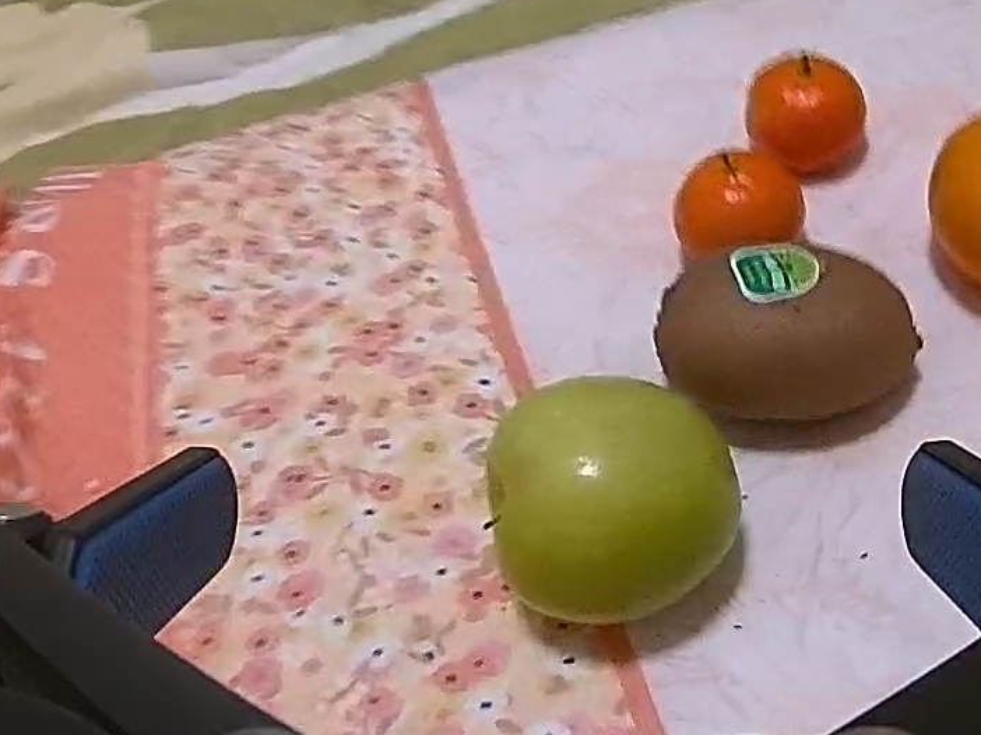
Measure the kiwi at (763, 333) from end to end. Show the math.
Physical span ~ 6.6 cm
Opposite edges: (654, 333), (917, 333)
Apparent span = 917 - 654 = 263 px
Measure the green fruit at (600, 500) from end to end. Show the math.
Physical span ~ 5.4 cm
Opposite edges: (488, 500), (739, 500)
Apparent span = 739 - 488 = 251 px
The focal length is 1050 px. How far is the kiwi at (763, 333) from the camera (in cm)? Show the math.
Depth = focal length * physical span / apparent span = 1050 * 6.6 / 263 = 26.3 cm
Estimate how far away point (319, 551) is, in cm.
25.1
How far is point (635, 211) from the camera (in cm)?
32.5
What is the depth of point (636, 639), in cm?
22.4
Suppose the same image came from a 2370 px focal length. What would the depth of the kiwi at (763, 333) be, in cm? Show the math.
Depth = focal length * physical span / apparent span = 2370 * 6.6 / 263 = 59.5 cm
